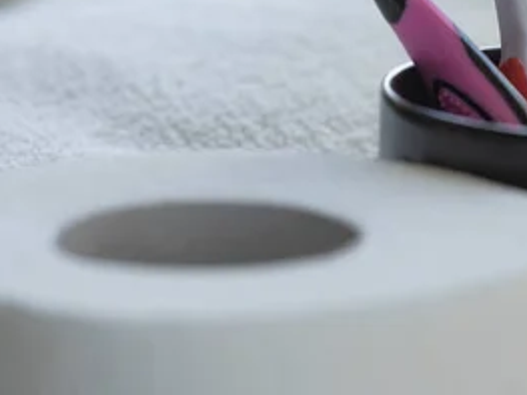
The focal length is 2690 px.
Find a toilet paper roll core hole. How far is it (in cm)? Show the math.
Position in the image: (207, 233)
Edges: (59, 237), (355, 233)
Span in the image = √((355 − 59)² + (237 − 233)²) = 296 px
Physical span ≈ 4.4 cm
Distance = focal length × physical span / span in the image = 2690 × 4.4 / 296 = 40.0 cm
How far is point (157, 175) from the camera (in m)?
0.404
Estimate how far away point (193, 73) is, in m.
0.592
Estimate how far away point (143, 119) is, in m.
0.567
